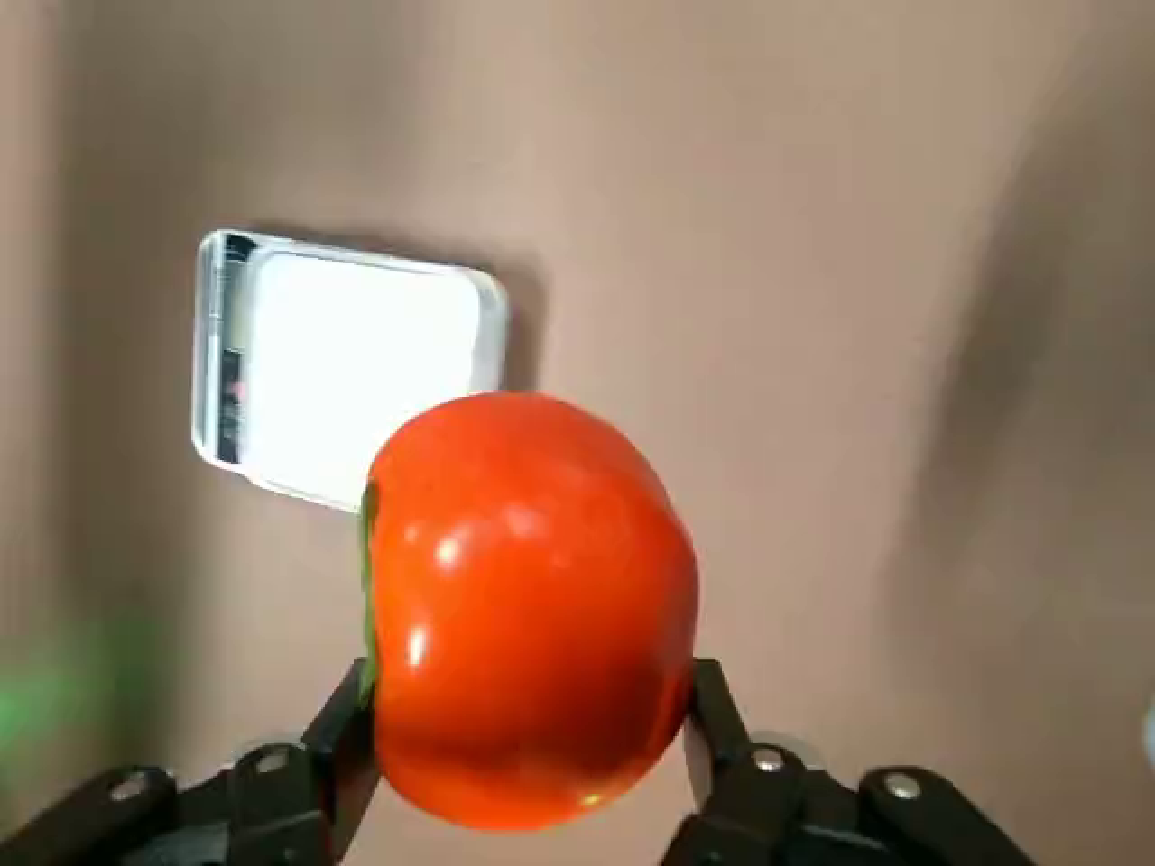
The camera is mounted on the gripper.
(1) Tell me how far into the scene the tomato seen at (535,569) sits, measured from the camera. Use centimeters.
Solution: 11.9 cm
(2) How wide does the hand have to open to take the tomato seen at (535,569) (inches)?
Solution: 2.4 in
